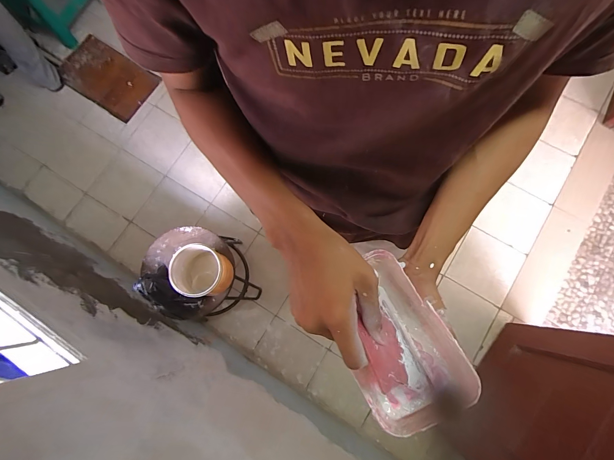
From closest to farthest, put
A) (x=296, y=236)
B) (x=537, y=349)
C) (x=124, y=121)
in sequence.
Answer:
(x=296, y=236), (x=537, y=349), (x=124, y=121)

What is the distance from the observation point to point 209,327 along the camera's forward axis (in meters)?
1.362

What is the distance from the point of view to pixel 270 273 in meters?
1.466

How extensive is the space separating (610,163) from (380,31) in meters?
2.085

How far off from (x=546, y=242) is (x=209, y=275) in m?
1.585

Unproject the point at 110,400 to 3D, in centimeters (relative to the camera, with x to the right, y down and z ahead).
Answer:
(-41.7, 36.4, 61.8)

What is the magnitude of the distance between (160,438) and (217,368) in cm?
45.1

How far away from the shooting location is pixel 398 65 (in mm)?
214

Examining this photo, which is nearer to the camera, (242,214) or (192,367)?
(192,367)

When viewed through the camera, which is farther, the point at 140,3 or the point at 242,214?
the point at 242,214

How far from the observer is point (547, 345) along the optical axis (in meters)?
1.098

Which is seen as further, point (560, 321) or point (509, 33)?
point (560, 321)

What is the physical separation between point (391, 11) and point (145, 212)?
1.650 m

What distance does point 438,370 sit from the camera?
35.6 cm

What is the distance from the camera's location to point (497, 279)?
1478mm

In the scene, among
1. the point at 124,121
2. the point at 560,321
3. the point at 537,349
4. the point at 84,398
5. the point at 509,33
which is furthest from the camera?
the point at 124,121

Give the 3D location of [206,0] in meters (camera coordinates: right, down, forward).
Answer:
(-0.065, -0.147, 0.202)

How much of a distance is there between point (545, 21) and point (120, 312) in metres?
1.215

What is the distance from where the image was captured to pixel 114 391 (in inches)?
25.41

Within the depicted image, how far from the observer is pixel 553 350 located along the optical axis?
106.1cm

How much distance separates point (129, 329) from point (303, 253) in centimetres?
90.1

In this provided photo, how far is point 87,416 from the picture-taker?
0.543 metres

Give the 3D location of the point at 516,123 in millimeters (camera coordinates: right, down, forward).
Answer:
(239, -120, 347)
